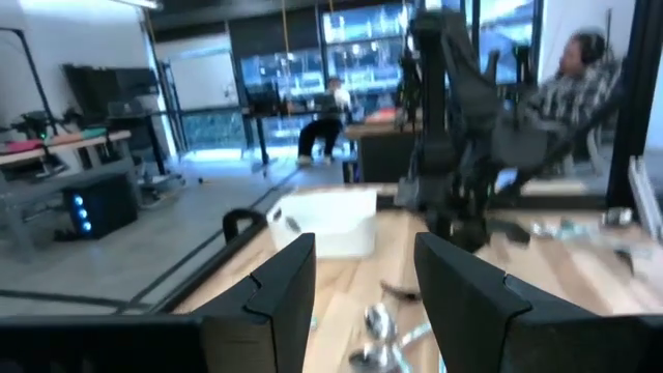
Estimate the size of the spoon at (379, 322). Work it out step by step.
Actual span ~ 4.9 cm
Endpoints: (371, 306), (389, 343)
Apparent span = sqrt((389 - 371)**2 + (343 - 306)**2) = 41 px
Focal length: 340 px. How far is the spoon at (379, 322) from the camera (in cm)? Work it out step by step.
Distance = focal length * actual span / apparent span = 340 * 4.9 / 41 = 40.6 cm
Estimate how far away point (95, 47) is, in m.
3.955
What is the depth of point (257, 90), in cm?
421.8
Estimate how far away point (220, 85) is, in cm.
481.4
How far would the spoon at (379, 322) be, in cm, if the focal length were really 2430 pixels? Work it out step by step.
Distance = focal length * actual span / apparent span = 2430 * 4.9 / 41 = 290.4 cm
